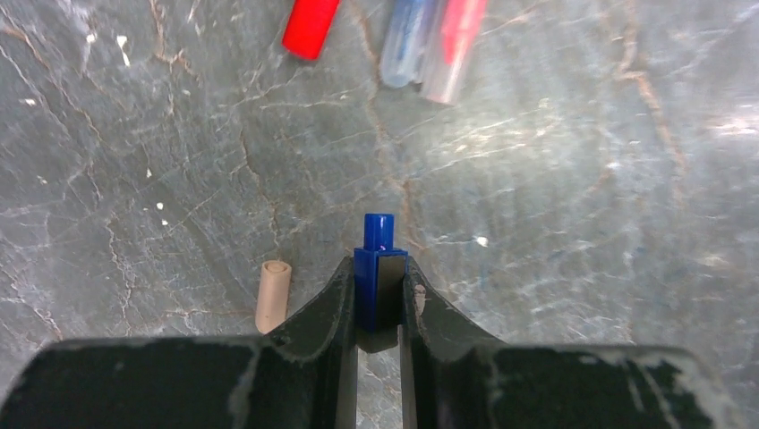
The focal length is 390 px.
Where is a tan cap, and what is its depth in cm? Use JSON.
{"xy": [275, 270], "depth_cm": 16.1}
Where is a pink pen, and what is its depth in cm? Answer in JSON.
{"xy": [449, 60], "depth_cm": 12.6}
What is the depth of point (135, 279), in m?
0.168
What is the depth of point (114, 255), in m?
0.163
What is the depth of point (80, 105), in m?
0.140
